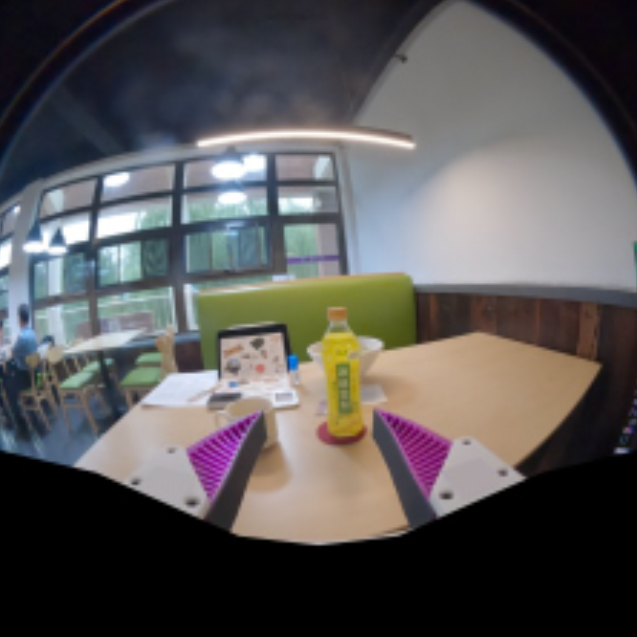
Point to a green bench, then give the depth in centimetres. Answer unknown if you can't see it.
(299,308), 139.7 cm
Locate the yellow bottle and estimate the distance from the camera (centimetres). Answer unknown if you can't see it.
(340,368), 40.2 cm
